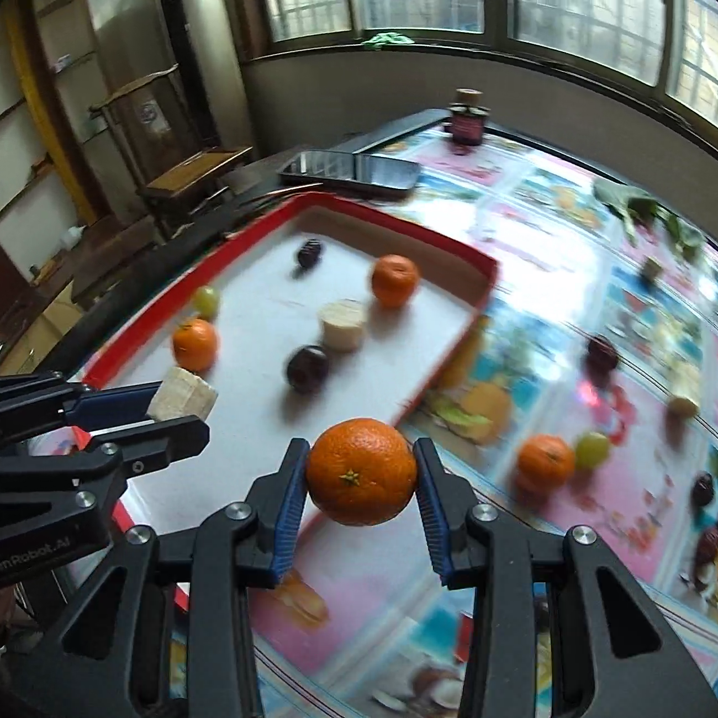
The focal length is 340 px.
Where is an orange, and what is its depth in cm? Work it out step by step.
Location: (361, 462)
Edge pixels: (306, 471), (416, 471)
Span in the image = 416 - 306 = 110 px
True span: about 3.4 cm
Distance from the camera = focal length * true span / span in the image = 340 * 3.4 / 110 = 10.5 cm
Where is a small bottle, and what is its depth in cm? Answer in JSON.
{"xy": [468, 118], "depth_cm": 38.2}
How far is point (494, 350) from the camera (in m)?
0.217
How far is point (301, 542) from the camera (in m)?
0.163
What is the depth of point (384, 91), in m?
1.036
